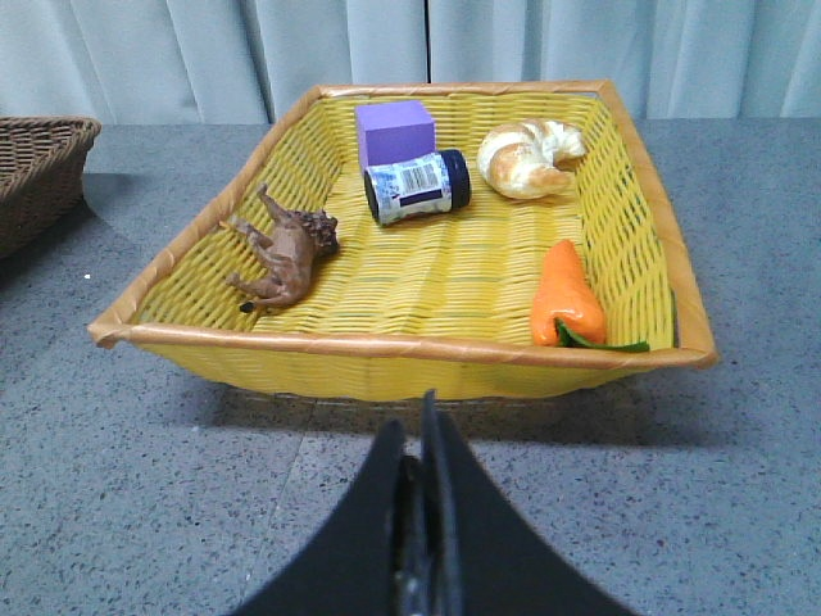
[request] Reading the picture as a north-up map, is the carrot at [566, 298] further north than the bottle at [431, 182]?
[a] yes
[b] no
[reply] [b] no
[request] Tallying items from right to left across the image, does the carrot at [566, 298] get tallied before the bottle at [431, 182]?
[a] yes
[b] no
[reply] [a] yes
